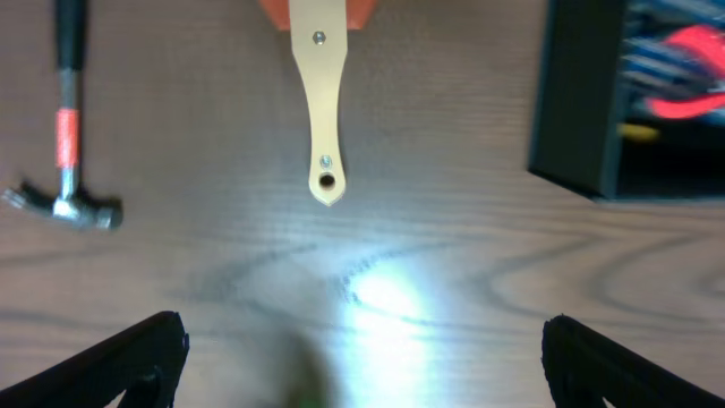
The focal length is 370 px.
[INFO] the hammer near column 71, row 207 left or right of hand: Left.
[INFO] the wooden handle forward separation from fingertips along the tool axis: 17.0 cm.
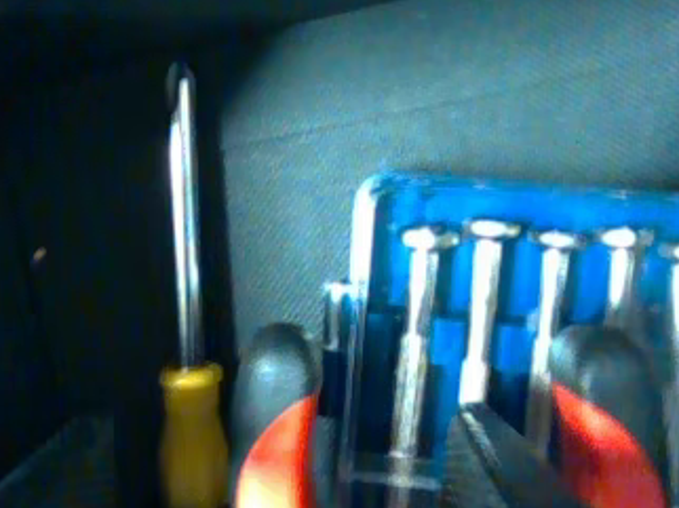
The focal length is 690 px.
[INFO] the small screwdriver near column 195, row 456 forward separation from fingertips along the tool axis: 1.6 cm.
